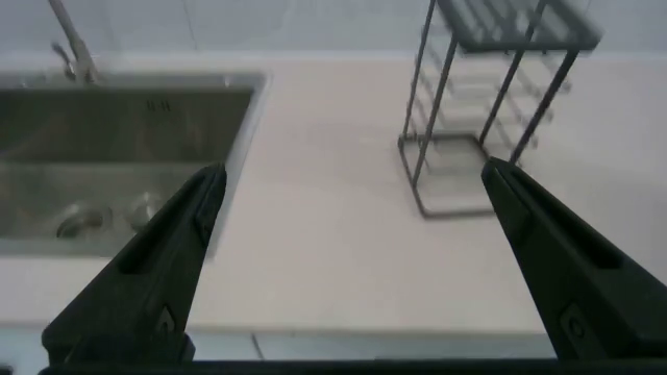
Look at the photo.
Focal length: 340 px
what depth is the sink located at (124, 104) at
Measure in cm. Answer in JSON.
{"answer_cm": 62.0}
How far back from the lens is the surface at (388, 83)? Measure in cm. Answer in JSON.
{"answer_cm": 59.2}
Give me the depth of the surface at (381, 294). Measure in cm. Answer in JSON.
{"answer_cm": 29.8}
